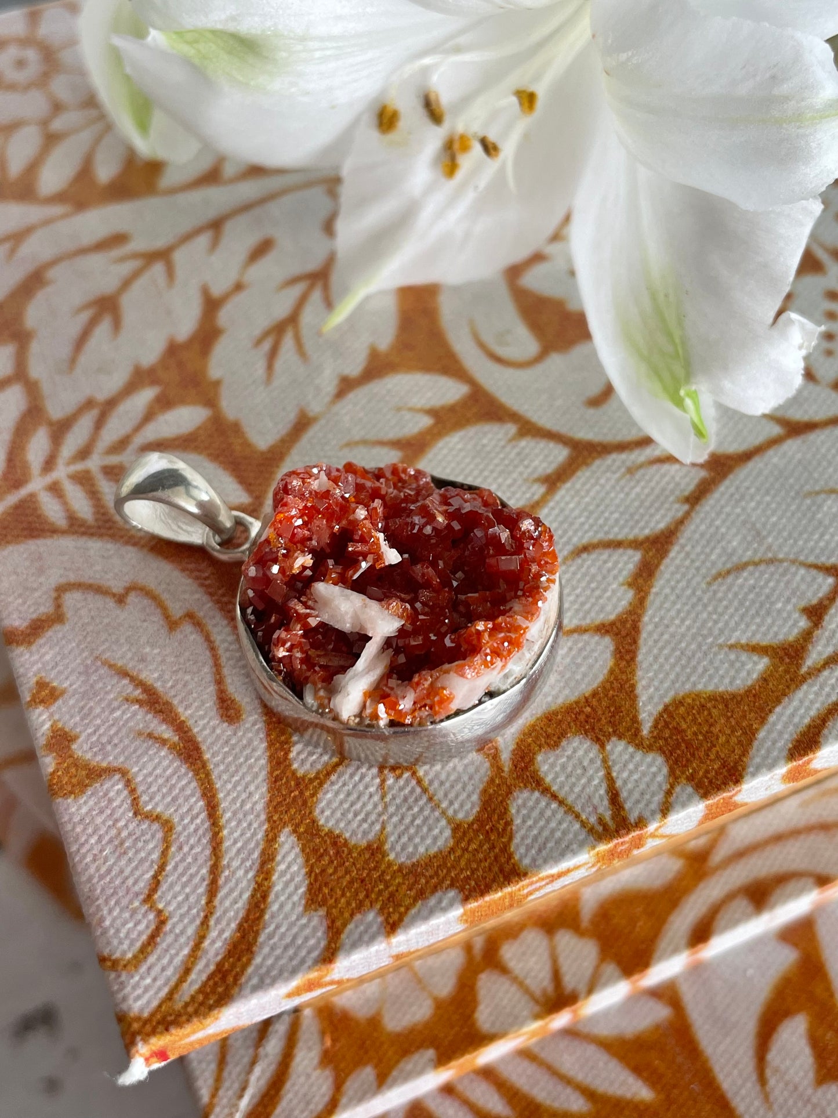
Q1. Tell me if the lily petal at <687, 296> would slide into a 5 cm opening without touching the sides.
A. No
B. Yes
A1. B

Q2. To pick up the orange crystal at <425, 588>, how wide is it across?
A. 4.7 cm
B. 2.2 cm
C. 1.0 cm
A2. B

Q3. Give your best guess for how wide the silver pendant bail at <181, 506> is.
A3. 0.6 cm.

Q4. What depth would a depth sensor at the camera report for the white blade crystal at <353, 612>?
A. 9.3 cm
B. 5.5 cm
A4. A

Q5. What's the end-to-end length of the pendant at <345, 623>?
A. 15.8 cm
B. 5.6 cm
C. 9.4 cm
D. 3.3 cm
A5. D

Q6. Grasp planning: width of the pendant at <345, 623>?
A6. 2.1 cm.

